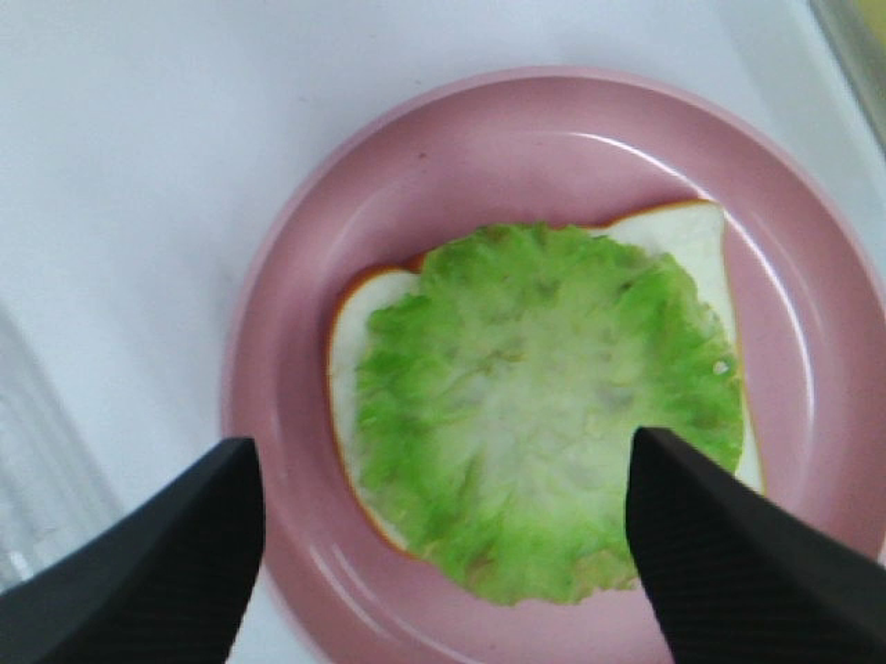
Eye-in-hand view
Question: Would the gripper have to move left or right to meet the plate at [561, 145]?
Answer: right

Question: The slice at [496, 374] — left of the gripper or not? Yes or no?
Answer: no

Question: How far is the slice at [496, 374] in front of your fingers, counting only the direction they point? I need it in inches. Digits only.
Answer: 3.2

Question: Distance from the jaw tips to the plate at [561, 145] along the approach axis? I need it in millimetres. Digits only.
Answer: 126

